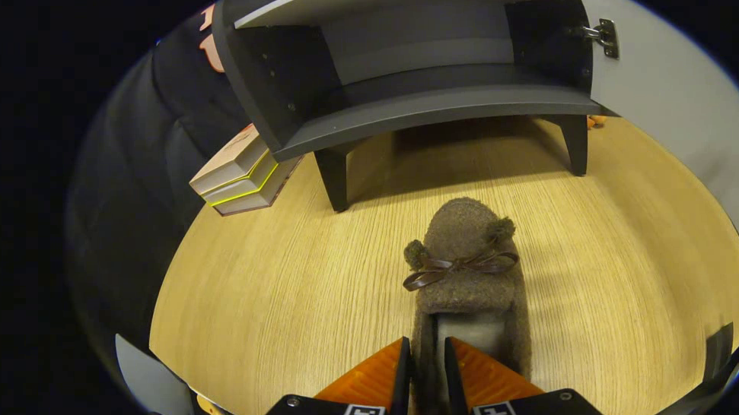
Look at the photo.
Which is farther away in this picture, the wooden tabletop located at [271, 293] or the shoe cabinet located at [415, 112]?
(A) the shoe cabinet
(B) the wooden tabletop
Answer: B
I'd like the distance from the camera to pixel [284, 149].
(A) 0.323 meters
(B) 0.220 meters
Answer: B
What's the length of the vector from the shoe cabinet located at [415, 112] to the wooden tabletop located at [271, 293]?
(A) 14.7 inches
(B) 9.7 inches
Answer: B
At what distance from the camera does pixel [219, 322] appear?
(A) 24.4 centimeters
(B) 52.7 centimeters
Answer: A
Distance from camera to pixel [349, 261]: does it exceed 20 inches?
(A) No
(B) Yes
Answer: A
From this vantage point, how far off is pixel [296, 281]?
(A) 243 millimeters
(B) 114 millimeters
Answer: A
